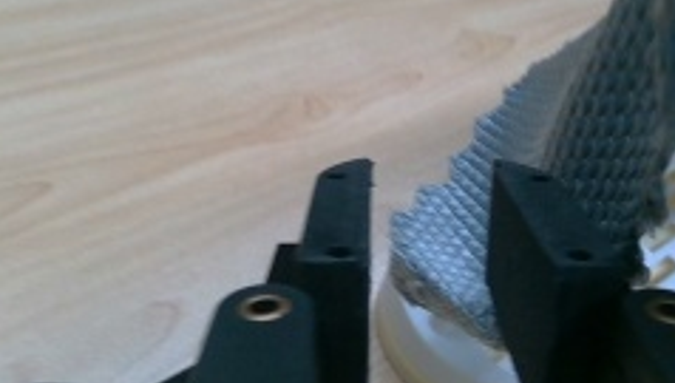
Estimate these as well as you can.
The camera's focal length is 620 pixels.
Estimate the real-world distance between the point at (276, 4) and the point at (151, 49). About 2.7 inches.
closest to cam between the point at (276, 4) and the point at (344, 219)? The point at (344, 219) is nearer the lens.
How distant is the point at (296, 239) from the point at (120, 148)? Close to 2.9 inches.
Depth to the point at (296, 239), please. Maybe 8.5 inches.
